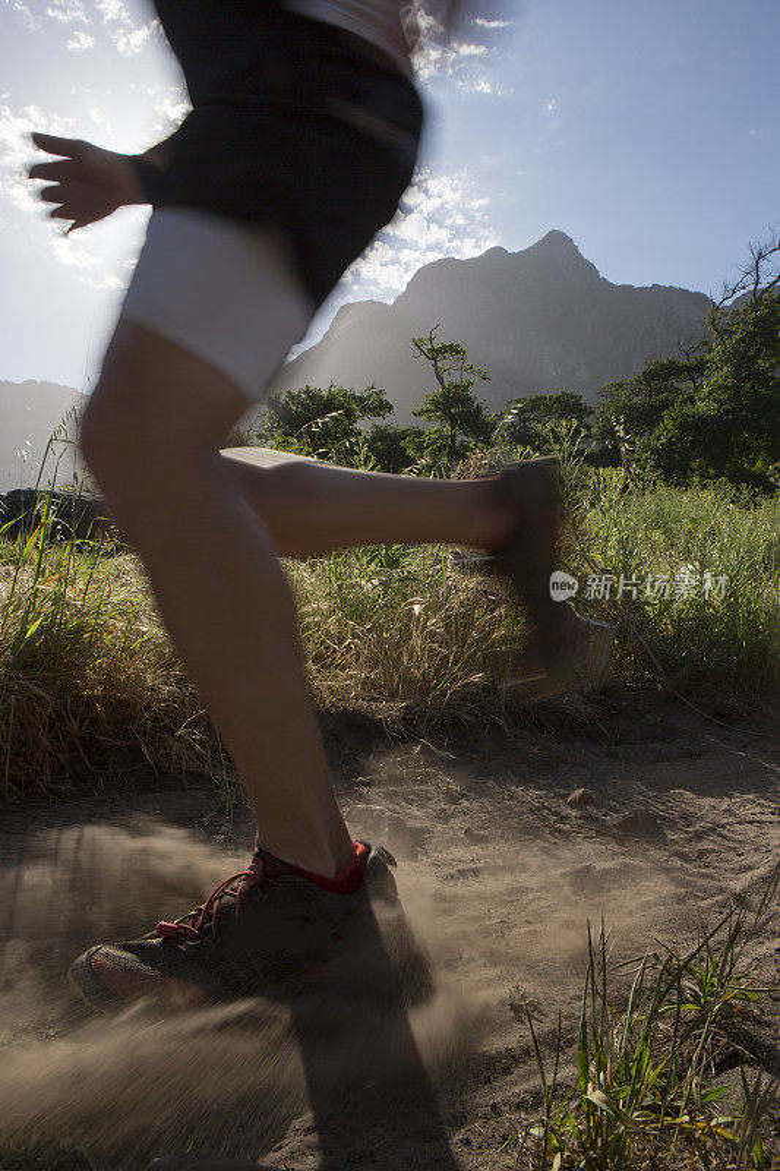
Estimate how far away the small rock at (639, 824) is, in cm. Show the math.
Opposite edges: (613, 826), (663, 826)
Actual size ~ 12.0 cm
Size in the image = 663 - 613 = 50 px
Focal length ~ 660 px
Depth = focal length * actual size / size in the image = 660 * 12.0 / 50 = 158.4 cm
